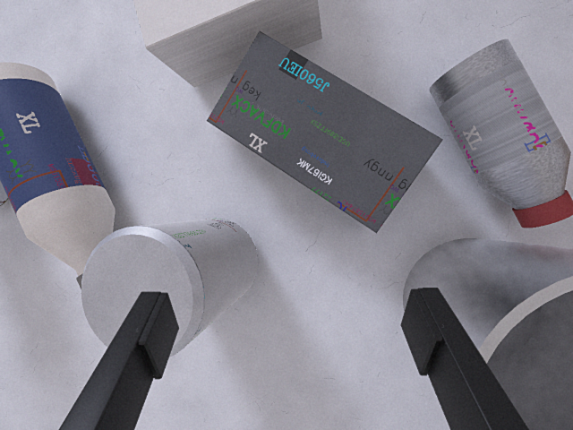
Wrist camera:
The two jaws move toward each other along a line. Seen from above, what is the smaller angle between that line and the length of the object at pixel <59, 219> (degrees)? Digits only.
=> 63
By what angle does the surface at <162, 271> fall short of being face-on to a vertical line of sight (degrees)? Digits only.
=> 0
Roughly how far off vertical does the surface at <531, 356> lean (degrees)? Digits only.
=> 4
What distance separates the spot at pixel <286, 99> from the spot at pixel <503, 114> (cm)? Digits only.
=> 13.1
